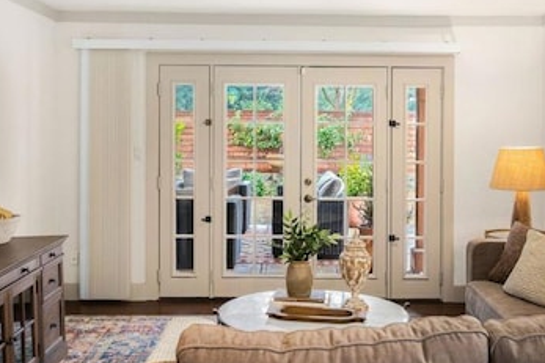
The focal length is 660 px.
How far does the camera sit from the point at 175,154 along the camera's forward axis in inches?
219

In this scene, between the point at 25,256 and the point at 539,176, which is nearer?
the point at 25,256

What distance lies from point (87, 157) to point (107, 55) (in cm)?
86

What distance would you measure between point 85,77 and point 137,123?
557 mm

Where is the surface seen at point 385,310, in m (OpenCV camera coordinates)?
(0.62, 0.70, 3.65)

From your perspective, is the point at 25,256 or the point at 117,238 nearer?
the point at 25,256

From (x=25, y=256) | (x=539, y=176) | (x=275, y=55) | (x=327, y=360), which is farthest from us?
(x=275, y=55)

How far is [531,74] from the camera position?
5443 millimetres

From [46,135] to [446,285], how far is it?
355cm

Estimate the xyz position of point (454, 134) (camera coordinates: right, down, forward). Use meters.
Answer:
(1.54, -0.40, 5.50)

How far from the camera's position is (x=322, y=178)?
5.58 metres

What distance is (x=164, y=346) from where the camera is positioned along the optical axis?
451cm

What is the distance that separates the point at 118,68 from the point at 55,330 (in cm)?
223

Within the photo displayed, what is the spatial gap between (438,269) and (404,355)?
4201mm

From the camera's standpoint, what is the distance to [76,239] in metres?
5.57

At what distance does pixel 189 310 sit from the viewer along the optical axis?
5373 mm

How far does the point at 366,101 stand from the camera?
18.1 feet

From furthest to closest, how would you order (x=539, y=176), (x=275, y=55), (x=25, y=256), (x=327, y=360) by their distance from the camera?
(x=275, y=55), (x=539, y=176), (x=25, y=256), (x=327, y=360)

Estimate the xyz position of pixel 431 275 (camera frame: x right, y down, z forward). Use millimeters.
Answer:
(1354, 798, 5627)

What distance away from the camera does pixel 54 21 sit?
17.6ft

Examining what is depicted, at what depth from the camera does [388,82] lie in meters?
5.47

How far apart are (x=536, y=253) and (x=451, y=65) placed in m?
2.09

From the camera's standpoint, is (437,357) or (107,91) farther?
(107,91)
